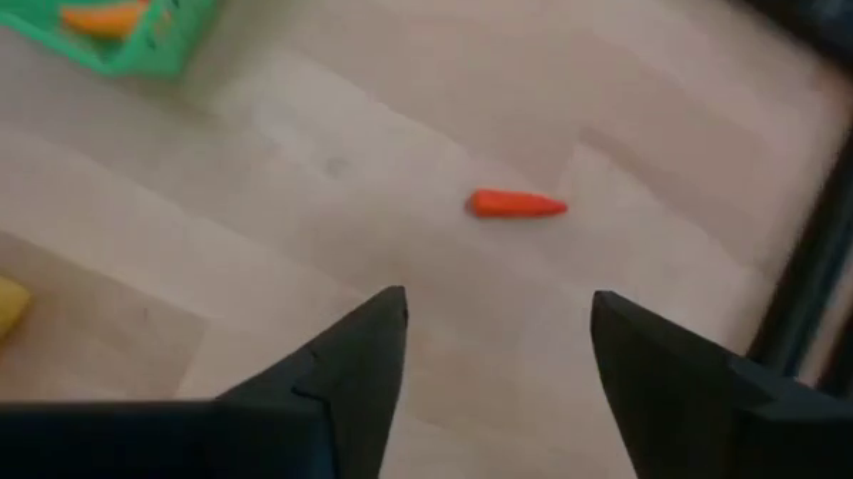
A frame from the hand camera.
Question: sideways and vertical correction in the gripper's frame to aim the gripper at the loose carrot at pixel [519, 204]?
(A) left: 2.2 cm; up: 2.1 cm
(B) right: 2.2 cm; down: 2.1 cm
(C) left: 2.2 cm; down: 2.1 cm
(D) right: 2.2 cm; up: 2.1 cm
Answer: (B)

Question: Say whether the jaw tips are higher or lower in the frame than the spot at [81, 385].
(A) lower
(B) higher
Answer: (B)

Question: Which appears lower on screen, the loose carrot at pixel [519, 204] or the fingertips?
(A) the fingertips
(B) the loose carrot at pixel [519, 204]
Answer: (A)

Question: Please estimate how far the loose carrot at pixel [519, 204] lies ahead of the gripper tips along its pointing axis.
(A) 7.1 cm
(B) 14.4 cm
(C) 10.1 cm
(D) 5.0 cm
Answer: (B)

